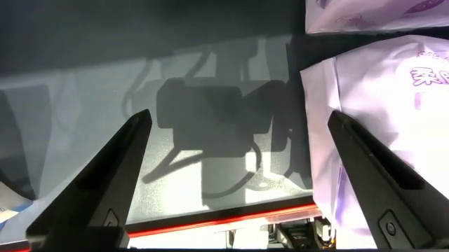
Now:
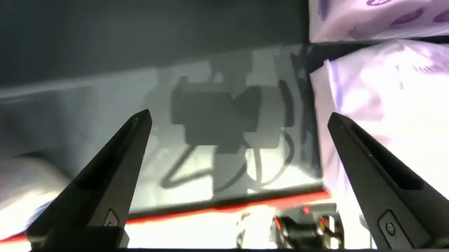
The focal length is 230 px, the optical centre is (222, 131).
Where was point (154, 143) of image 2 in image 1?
hidden
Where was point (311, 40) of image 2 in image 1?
[307, 31]
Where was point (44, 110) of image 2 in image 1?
out of view
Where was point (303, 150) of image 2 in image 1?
[296, 161]
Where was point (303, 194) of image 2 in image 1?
[295, 208]
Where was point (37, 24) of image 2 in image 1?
out of view
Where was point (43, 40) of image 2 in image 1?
out of view
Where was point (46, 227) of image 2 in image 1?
on the gripper
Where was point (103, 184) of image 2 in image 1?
on the gripper
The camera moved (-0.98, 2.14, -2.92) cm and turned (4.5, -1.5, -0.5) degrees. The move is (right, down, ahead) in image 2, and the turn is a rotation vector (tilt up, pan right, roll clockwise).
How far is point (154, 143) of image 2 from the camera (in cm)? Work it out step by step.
Match in image 1: hidden, so can't triangulate
Depth ≈ 20.6 cm
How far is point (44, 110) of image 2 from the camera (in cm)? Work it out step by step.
Match in image 1: out of view, so can't triangulate
Depth ≈ 20.6 cm
